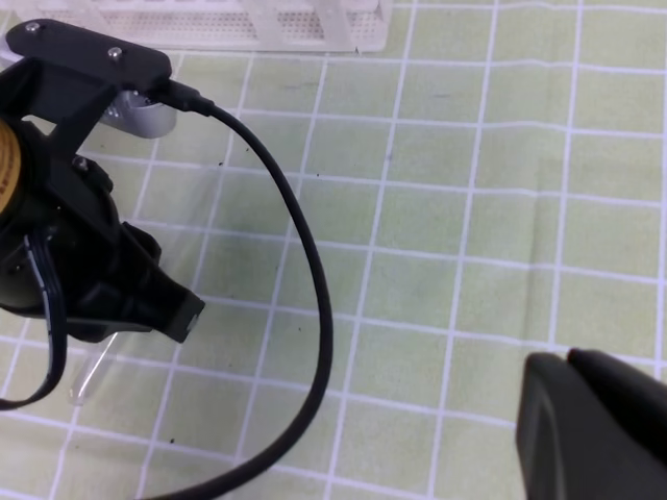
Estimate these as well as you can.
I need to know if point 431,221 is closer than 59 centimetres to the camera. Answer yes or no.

Yes

